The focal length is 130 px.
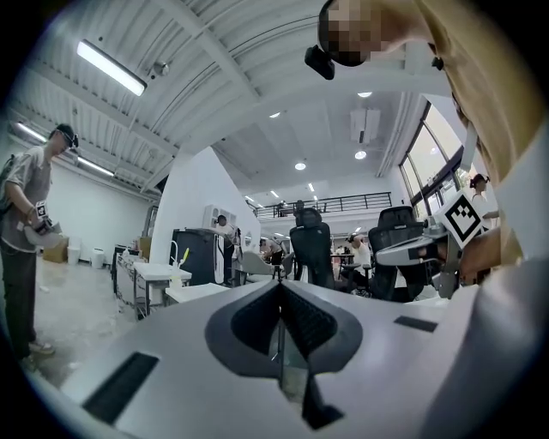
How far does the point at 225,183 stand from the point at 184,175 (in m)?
1.860

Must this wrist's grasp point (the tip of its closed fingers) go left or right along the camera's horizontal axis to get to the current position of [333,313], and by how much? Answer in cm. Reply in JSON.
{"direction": "right", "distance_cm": 2.3}

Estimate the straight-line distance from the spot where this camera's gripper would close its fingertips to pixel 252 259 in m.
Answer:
1.484

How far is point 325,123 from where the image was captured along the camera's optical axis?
4.074 metres

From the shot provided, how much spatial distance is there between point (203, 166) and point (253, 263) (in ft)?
9.579

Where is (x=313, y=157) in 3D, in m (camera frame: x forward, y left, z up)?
(5.832, -1.802, 2.960)

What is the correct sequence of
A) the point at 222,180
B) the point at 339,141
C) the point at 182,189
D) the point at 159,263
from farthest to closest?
the point at 339,141 → the point at 222,180 → the point at 182,189 → the point at 159,263

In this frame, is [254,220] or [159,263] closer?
[159,263]

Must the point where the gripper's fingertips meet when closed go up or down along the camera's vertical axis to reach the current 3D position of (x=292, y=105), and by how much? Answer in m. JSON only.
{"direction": "up", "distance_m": 1.361}

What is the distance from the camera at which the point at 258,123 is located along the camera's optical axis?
14.329 feet

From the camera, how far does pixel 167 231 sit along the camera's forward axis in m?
1.593

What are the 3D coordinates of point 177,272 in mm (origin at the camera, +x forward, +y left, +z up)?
(1115, 1040, -575)

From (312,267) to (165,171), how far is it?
3.476 m

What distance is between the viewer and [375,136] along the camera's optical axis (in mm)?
3689

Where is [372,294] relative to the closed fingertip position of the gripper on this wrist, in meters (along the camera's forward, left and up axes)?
(0.802, -0.864, -0.642)

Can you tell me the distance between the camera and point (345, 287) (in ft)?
3.264

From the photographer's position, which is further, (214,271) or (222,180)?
(222,180)

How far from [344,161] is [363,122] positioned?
99.14 inches

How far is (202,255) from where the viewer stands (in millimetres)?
1586

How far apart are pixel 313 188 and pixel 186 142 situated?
593.6 centimetres

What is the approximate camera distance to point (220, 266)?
1854 millimetres

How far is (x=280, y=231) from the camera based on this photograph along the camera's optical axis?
6660 millimetres

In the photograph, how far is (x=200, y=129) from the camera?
5.396 ft

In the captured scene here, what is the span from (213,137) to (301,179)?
5.363 metres

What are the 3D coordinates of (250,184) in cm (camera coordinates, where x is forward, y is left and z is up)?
(743.2, 150.9, 197.1)

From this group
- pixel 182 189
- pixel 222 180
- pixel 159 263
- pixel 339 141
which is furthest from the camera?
pixel 339 141

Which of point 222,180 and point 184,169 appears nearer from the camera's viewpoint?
point 184,169
